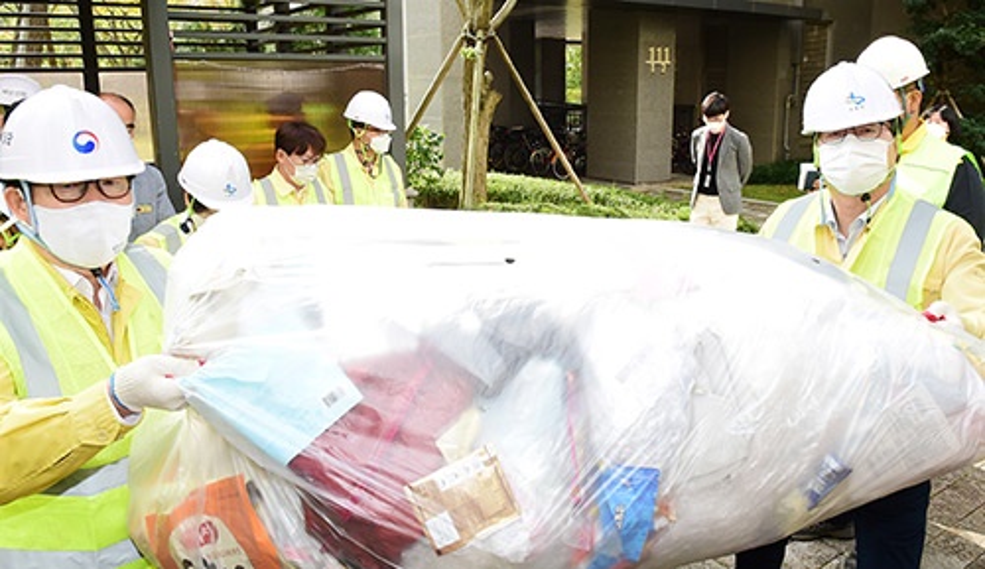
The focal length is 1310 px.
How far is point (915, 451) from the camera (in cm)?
233.0
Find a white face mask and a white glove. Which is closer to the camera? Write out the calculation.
White face mask: at (85, 231), depth ≈ 232.4 cm
White glove: at (150, 382), depth ≈ 210.0 cm
Compare the depths: 210.0 < 232.4
Answer: white glove
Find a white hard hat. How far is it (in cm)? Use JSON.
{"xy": [848, 99], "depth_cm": 286.6}
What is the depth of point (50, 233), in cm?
231.2
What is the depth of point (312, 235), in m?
2.301
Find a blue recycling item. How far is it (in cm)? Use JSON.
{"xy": [272, 396], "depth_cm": 204.4}
